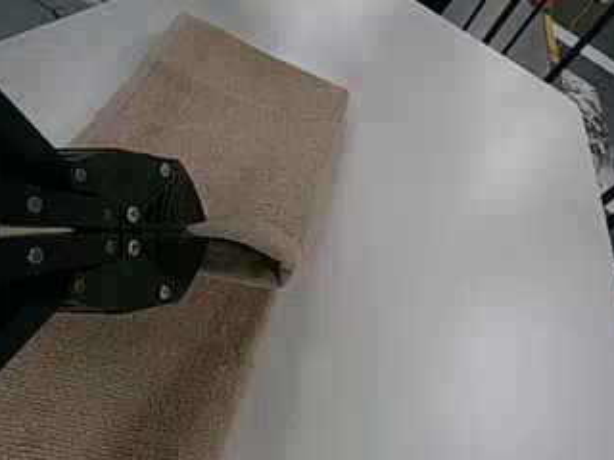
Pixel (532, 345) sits 0.323 m from the camera.
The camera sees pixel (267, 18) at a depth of 0.483 m.
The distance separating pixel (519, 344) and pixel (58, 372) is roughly 0.310 m.
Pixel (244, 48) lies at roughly 0.403 m from the camera.
